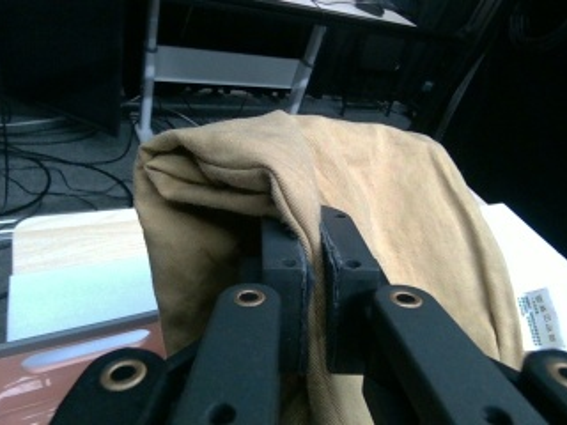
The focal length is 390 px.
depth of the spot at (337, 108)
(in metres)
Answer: 2.54 metres.
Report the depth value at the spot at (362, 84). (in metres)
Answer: 2.59 metres.
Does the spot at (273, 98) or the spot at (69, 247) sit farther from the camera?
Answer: The spot at (273, 98).
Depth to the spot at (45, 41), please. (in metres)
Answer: 1.30 metres.
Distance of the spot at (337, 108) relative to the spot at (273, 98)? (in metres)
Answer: 0.46 metres.
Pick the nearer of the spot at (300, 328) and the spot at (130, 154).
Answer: The spot at (300, 328).
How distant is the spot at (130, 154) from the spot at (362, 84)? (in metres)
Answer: 1.66 metres.
